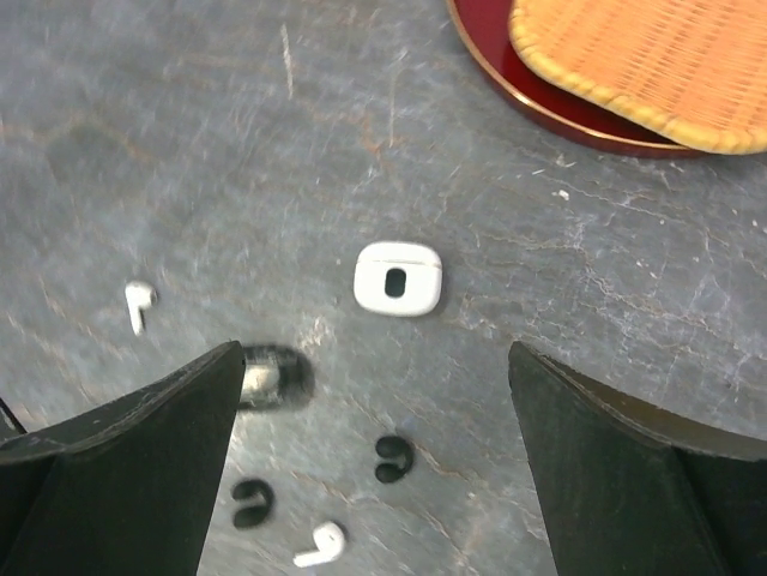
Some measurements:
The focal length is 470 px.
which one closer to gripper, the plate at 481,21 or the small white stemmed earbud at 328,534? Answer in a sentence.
Of the plate at 481,21 and the small white stemmed earbud at 328,534, the one closer to the gripper's fingertips is the small white stemmed earbud.
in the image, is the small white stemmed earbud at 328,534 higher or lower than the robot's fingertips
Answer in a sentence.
In the image, the small white stemmed earbud at 328,534 appears lower than the robot's fingertips.
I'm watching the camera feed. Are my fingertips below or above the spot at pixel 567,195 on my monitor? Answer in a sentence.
The fingertips appear below the spot at pixel 567,195 in the shot.
